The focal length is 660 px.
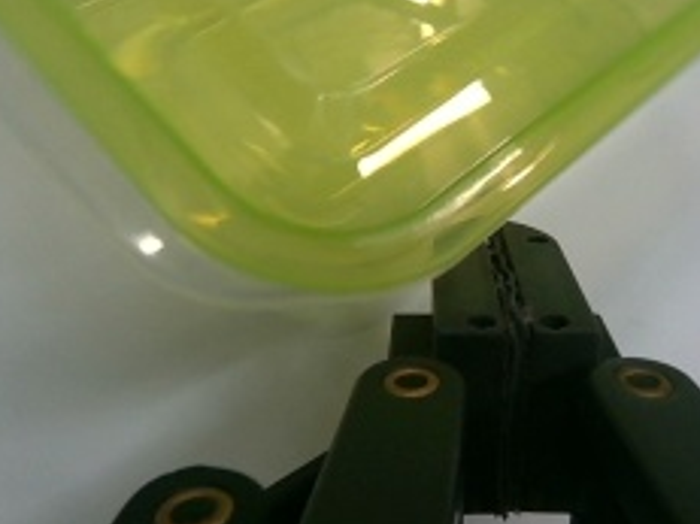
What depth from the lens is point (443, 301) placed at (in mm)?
84

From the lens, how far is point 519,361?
7.5cm

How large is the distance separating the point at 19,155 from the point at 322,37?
74 millimetres

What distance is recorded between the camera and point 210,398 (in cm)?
10.2

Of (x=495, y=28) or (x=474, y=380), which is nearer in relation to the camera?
(x=474, y=380)

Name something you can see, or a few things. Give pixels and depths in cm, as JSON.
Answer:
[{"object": "green box", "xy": [392, 77], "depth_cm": 15.5}]

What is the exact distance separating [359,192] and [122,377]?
56 mm

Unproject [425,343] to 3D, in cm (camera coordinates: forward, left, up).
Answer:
(8.5, -1.0, -1.1)

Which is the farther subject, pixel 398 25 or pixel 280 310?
pixel 398 25

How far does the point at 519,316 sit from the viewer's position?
7.8cm

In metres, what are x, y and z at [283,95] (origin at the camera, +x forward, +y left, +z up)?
(0.147, 0.014, 0.037)

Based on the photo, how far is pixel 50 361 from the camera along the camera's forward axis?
0.383 ft

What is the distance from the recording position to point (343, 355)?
109mm

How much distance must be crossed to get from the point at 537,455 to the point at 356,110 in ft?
0.31

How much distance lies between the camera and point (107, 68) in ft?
0.46

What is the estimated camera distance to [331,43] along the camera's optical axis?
0.16m

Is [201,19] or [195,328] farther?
[201,19]

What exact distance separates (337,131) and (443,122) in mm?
25
